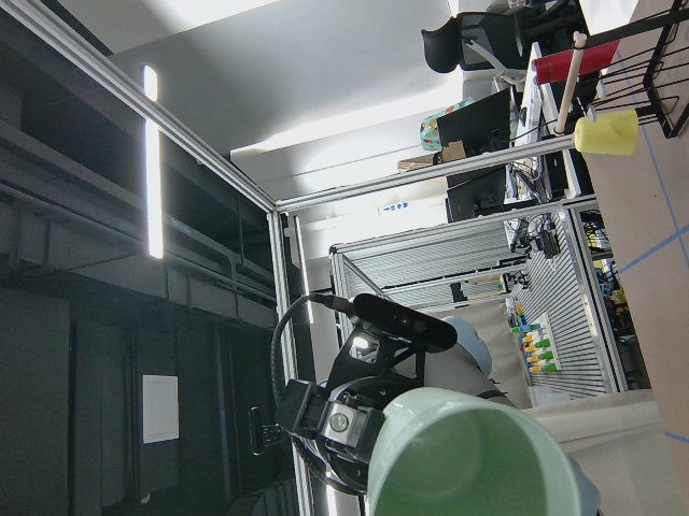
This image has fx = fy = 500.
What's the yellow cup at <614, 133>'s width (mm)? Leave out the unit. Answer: 64
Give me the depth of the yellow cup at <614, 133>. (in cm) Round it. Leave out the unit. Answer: 81
